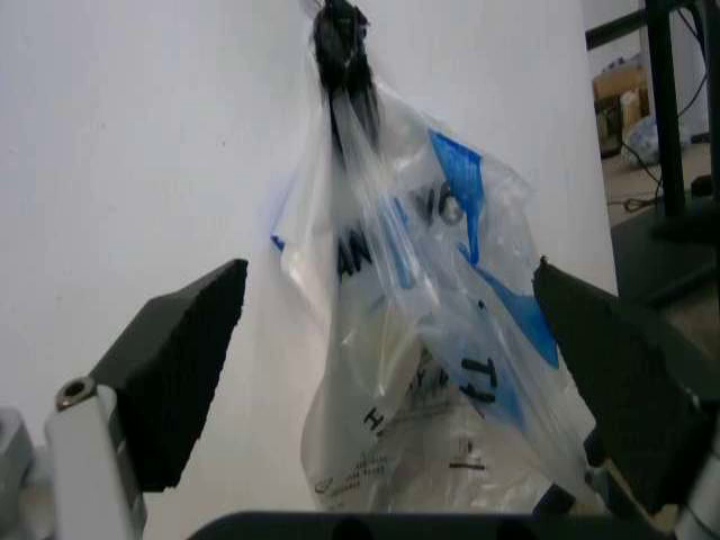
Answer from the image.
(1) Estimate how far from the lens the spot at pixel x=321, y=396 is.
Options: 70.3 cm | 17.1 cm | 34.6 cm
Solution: 34.6 cm
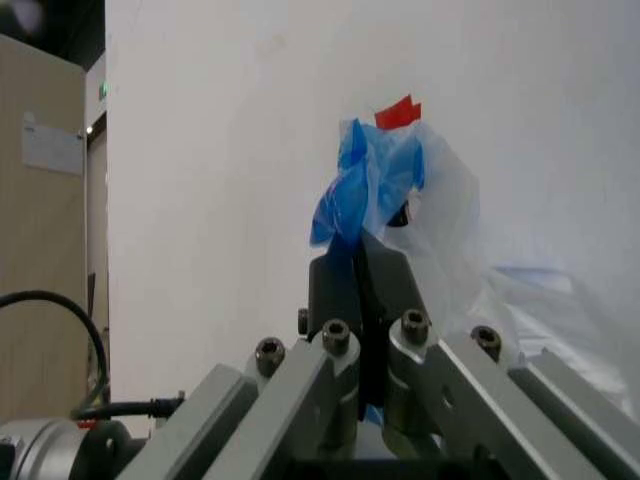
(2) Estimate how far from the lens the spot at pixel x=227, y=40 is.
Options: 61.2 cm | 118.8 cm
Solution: 61.2 cm
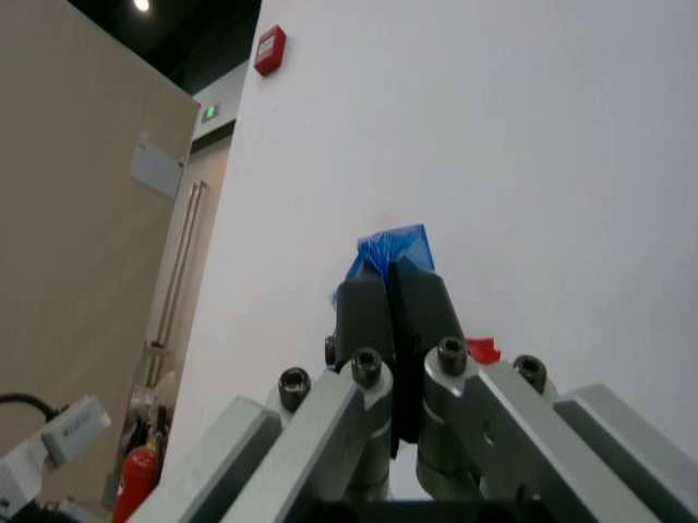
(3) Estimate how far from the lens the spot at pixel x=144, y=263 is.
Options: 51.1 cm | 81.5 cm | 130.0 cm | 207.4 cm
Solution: 207.4 cm
